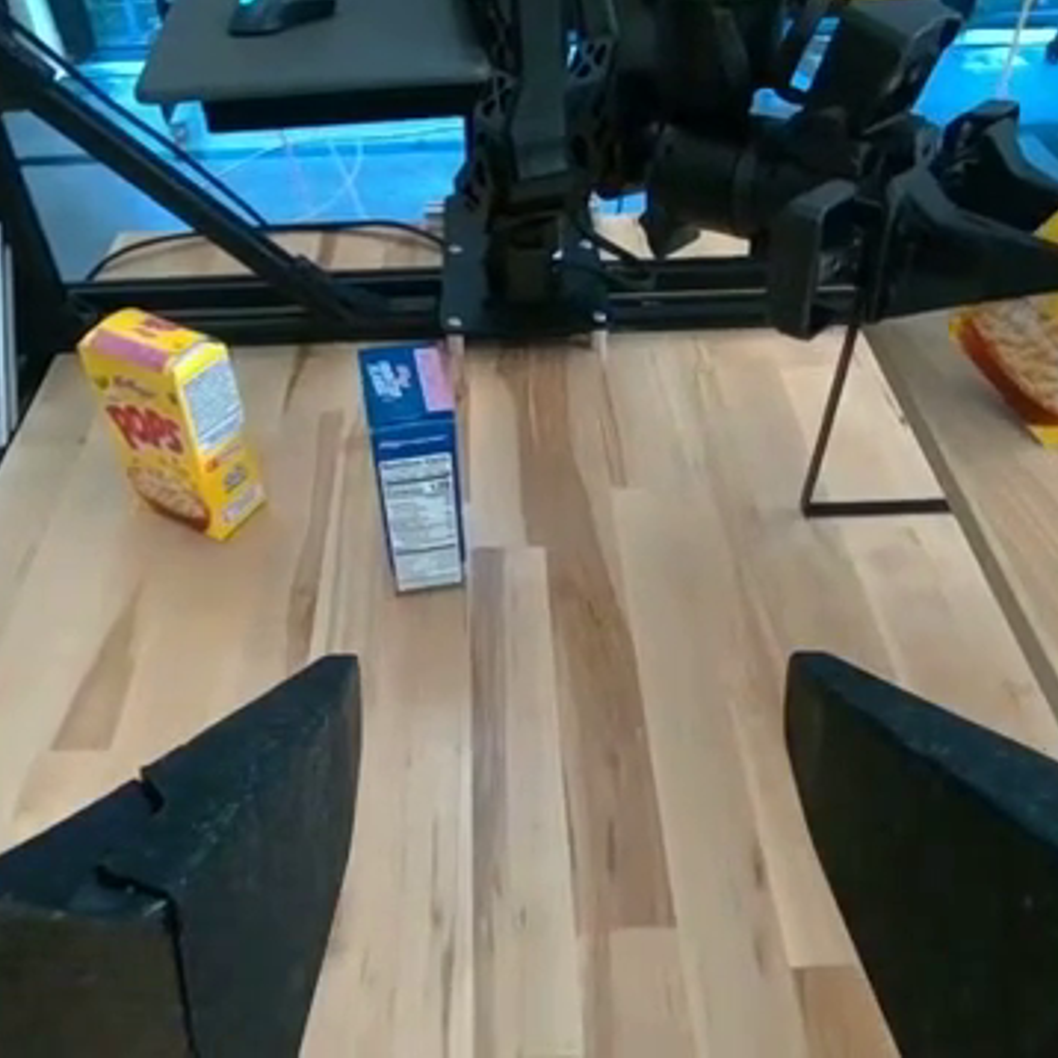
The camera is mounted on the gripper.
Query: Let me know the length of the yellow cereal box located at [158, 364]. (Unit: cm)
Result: close to 13.9 centimeters
